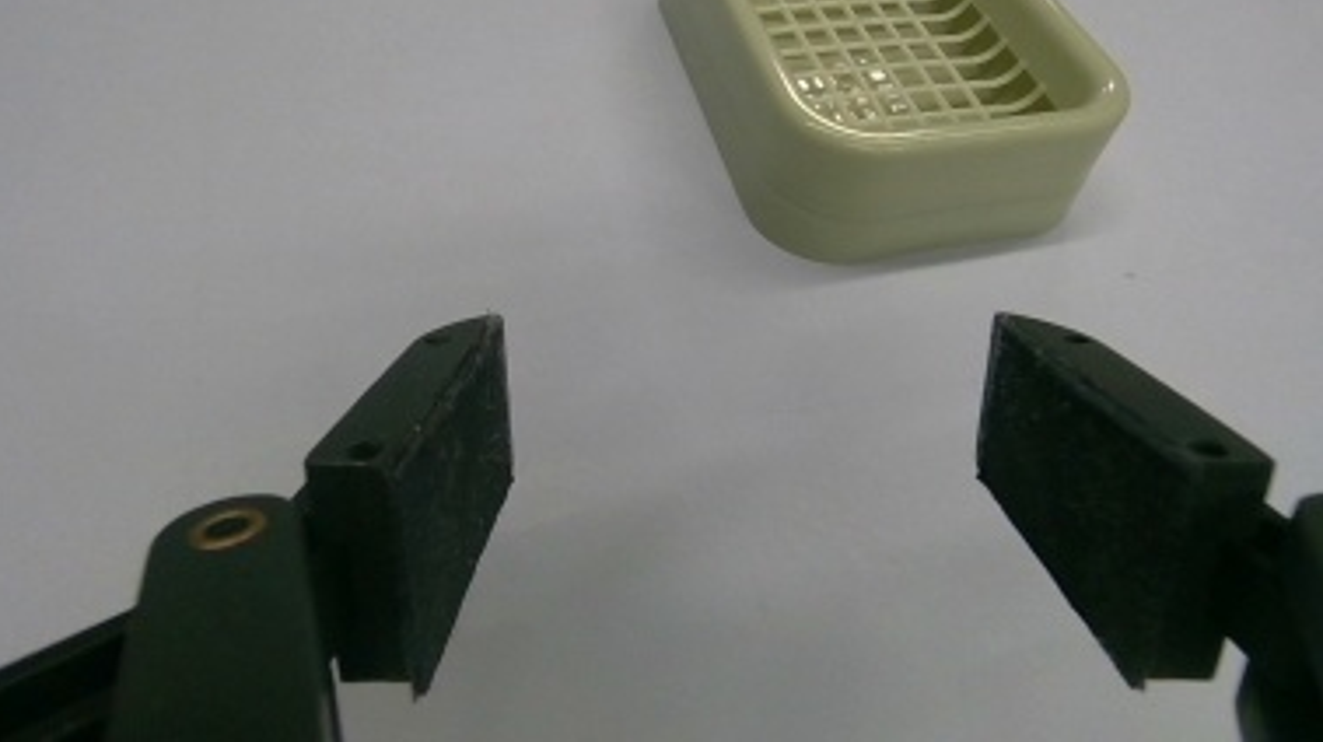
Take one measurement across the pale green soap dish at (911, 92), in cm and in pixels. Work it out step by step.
Real size ≈ 10.0 cm
Edges: (694, 82), (1125, 82)
Size in pixels = 1125 - 694 = 431 px
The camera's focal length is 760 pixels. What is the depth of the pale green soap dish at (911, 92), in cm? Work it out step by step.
Depth = focal length × real size / size in pixels = 760 × 10.0 / 431 = 17.6 cm
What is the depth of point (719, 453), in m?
0.145
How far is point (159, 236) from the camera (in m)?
0.165
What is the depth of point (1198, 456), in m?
0.067
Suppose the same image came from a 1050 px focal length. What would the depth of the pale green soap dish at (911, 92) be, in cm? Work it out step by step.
Depth = focal length × real size / size in pixels = 1050 × 10.0 / 431 = 24.4 cm
